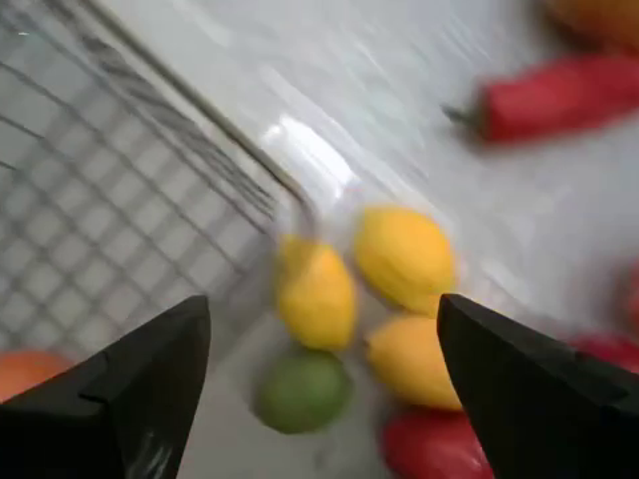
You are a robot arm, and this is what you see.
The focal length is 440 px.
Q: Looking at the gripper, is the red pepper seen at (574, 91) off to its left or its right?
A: Right.
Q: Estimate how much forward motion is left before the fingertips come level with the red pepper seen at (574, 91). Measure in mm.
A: ~168 millimeters.
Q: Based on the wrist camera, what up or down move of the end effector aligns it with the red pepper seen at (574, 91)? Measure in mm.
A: 51 millimeters up.
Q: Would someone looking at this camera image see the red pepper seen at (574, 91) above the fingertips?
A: Yes.
